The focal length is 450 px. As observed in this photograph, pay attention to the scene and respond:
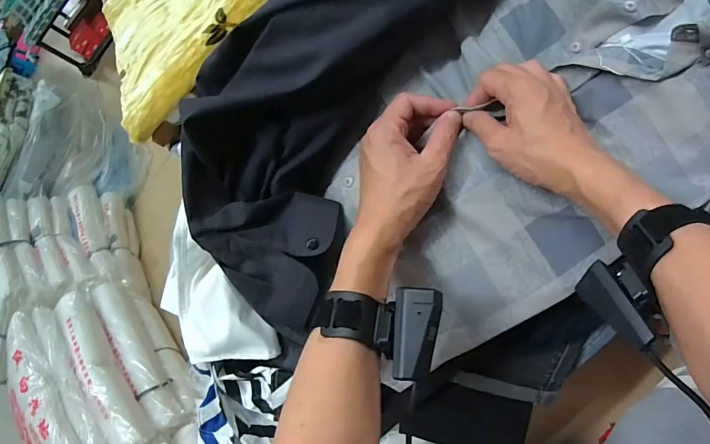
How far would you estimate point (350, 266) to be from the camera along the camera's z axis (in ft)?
1.13

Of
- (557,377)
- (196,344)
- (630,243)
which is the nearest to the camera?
(630,243)

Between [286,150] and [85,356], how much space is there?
1.06 metres

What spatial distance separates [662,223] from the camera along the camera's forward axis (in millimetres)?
214

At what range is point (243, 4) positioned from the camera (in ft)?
1.88

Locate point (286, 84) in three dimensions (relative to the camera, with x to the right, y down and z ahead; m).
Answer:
(-0.065, -0.124, 0.388)

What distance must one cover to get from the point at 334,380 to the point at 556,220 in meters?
0.23

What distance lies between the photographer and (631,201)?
0.24 metres

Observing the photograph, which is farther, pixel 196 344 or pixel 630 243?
pixel 196 344

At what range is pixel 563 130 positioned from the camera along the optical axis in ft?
0.99

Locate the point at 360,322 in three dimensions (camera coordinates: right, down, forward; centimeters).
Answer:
(0.4, 7.3, 32.0)

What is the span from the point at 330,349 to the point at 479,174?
0.19 meters

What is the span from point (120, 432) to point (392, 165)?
1.10 meters

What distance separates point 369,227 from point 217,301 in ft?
0.74

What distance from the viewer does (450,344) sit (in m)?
0.44

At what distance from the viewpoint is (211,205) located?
0.45m

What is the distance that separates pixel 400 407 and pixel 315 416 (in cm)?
24.7

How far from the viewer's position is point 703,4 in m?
0.28

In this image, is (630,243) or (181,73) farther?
(181,73)

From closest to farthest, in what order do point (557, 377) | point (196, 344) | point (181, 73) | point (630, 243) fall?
point (630, 243) → point (557, 377) → point (196, 344) → point (181, 73)

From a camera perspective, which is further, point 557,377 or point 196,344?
point 196,344

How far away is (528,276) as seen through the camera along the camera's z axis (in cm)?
36.6

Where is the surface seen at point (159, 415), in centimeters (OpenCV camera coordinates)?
(-59.3, 51.6, 111.8)
